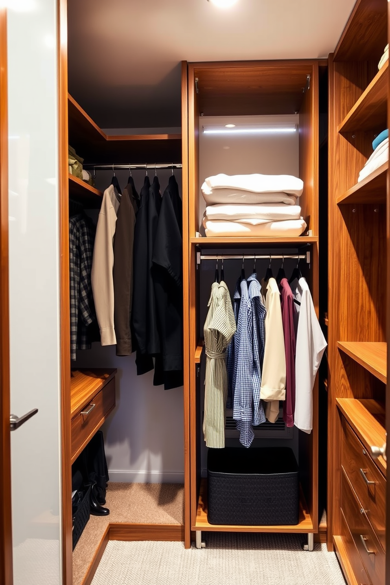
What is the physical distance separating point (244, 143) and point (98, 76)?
2.93ft

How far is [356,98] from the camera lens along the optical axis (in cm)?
198

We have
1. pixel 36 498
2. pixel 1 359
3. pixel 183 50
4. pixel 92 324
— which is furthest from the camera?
pixel 92 324

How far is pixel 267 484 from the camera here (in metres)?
2.08

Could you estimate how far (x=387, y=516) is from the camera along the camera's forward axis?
97 cm

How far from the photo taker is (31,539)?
120 centimetres

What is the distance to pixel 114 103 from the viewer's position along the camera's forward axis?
7.98ft

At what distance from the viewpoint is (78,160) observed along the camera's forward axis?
208 centimetres

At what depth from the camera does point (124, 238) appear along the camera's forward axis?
217 centimetres

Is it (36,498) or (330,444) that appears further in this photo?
(330,444)

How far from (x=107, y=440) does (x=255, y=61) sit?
7.83 ft

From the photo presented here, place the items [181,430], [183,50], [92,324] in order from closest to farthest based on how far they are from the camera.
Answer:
[183,50], [92,324], [181,430]

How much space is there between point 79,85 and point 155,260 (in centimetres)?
103

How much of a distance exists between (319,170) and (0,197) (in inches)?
77.2

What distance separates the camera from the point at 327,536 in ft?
6.86

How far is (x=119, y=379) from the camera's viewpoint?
2750 millimetres

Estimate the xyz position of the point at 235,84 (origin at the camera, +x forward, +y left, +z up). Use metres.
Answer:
(2.13, -0.21, 1.06)

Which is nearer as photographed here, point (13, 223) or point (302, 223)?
point (13, 223)

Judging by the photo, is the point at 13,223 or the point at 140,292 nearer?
the point at 13,223

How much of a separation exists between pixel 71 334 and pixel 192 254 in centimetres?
71

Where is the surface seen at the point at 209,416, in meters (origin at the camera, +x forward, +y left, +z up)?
(2.01, -0.07, -0.59)

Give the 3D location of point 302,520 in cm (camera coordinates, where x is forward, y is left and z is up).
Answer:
(212, -55, -116)

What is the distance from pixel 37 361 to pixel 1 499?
381 millimetres
